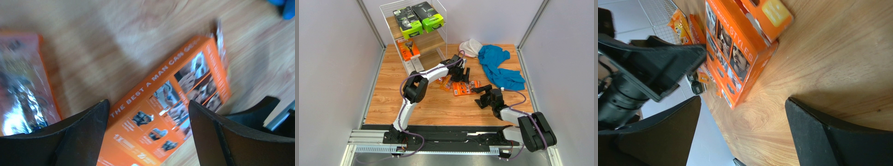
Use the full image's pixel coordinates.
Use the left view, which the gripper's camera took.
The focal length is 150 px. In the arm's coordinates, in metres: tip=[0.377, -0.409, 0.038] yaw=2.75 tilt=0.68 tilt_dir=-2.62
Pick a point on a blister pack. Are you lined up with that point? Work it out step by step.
Blister pack: at (20, 93)
Going straight down, the gripper lands at: (149, 103)
Offset right in the picture ≈ -0.094 m
Offset up in the picture ≈ 0.029 m
Picture right, in the arm's axes = (cos(yaw), sin(yaw)) = (cos(2.75), sin(2.75)) = (-0.924, 0.382)
Picture up, in the arm's axes = (-sin(yaw), cos(yaw)) = (-0.382, -0.924)
Move = offset right * picture right + offset up * picture up = -0.094 * (-0.924, 0.382) + 0.029 * (-0.382, -0.924) = (0.076, -0.063) m
New position = tip + move = (0.377, -0.409) + (0.076, -0.063) = (0.453, -0.472) m
Distance to move = sqrt(0.076^2 + (-0.063)^2) = 0.099 m
Lined up (within 0.02 m)? 0.099 >= 0.02, so no
